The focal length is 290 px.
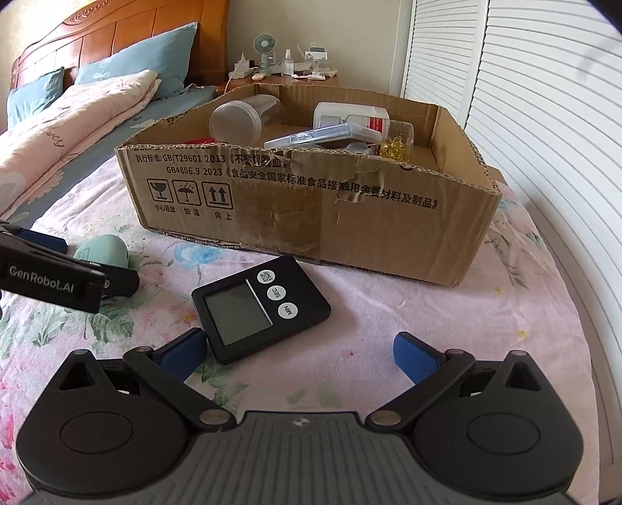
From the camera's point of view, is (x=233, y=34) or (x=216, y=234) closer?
(x=216, y=234)

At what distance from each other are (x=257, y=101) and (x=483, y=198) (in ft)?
0.82

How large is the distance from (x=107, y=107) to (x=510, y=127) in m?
1.07

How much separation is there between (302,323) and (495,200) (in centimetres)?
12.3

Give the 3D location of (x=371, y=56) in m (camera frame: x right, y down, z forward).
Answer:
(0.338, -1.016, 1.099)

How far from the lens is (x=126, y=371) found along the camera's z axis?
74 millimetres

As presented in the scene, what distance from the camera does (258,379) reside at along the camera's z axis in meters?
0.14

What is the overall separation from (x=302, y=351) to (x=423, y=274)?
8.9cm

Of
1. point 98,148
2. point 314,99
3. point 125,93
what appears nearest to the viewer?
point 314,99

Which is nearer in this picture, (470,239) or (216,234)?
(470,239)

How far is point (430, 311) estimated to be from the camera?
0.17 metres

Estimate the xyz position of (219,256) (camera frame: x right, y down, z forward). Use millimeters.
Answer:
(-56, -7, 195)

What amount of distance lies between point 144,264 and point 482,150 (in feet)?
2.16

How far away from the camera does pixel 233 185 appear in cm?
16.4

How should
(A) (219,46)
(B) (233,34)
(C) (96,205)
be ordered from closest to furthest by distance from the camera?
(C) (96,205), (A) (219,46), (B) (233,34)

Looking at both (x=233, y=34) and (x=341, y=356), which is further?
(x=233, y=34)

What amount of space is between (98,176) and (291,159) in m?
0.31

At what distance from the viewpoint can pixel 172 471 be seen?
0.04 meters

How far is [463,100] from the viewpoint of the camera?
1.844 feet

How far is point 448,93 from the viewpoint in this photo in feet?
2.26

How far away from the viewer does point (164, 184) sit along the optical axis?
0.18 metres

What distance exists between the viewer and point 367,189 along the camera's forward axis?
14.4cm

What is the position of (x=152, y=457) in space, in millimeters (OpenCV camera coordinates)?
(-28, 36, 40)
